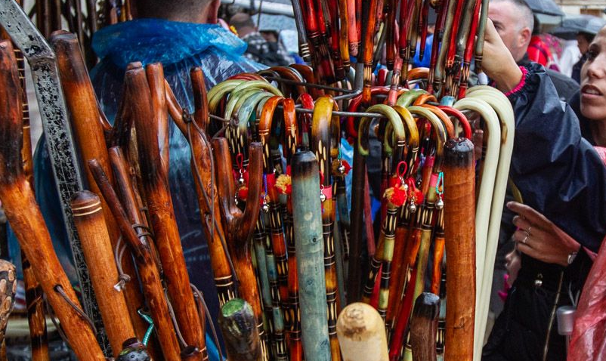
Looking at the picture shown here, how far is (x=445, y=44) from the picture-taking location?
1.47m

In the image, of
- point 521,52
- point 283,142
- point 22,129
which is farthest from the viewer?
point 521,52

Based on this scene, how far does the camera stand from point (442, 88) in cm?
148

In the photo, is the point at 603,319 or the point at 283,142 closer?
the point at 283,142

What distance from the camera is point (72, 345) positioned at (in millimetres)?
1065

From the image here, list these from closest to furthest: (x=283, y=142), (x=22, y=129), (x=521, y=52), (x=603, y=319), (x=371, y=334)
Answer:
1. (x=371, y=334)
2. (x=22, y=129)
3. (x=283, y=142)
4. (x=603, y=319)
5. (x=521, y=52)

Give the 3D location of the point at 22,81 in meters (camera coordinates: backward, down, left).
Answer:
(-1.14, -0.13, 0.37)

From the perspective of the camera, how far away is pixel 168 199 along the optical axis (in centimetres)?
120

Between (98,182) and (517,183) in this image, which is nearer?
(98,182)

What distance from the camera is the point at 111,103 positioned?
217cm

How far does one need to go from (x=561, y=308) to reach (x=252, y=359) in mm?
1030

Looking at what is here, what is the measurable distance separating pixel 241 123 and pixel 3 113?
0.37 meters

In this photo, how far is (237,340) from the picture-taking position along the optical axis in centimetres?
96

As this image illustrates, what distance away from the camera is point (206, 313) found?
1.29 meters

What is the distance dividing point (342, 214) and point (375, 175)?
0.23 m

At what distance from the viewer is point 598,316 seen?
1.58 m

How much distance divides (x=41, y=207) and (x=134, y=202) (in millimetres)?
1002

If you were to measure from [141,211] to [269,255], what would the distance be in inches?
9.7

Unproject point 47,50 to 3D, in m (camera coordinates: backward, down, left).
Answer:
(-1.24, -0.18, 0.36)

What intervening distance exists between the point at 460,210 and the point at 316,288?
22cm

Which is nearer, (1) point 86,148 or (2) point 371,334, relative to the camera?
(2) point 371,334

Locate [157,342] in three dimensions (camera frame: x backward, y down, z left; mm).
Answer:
(-1202, 235, 207)

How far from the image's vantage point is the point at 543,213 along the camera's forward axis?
1.70 metres
